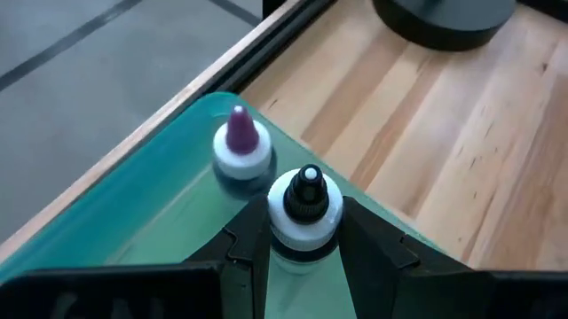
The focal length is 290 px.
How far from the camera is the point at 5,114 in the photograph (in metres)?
1.165

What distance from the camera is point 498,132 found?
0.266 metres

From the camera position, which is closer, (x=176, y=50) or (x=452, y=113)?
(x=452, y=113)

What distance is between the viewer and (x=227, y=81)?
0.252m

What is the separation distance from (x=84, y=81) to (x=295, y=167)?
1.412 meters

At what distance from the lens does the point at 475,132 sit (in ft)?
0.870

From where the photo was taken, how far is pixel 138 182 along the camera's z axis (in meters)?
0.214

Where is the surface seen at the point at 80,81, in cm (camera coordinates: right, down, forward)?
(-91.0, -35.4, 125.7)

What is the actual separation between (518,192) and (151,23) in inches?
64.96

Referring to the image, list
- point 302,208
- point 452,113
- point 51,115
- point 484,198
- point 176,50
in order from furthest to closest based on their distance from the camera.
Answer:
point 176,50 > point 51,115 > point 452,113 > point 484,198 > point 302,208

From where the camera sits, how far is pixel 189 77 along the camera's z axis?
1.308 meters

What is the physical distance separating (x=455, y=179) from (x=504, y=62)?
165 mm

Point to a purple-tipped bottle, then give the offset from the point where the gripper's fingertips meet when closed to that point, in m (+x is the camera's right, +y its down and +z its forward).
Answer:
(240, 147), offset (-0.031, -0.026, 0.023)

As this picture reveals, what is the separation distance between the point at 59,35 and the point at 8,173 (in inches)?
28.22

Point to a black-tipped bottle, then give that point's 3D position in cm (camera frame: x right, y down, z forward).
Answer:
(305, 206), at (0.6, 1.3, 8.7)

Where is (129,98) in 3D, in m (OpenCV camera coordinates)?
(-0.679, -0.274, 1.235)

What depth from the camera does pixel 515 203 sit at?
0.237 metres

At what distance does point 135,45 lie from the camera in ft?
4.480

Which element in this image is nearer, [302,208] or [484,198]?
[302,208]
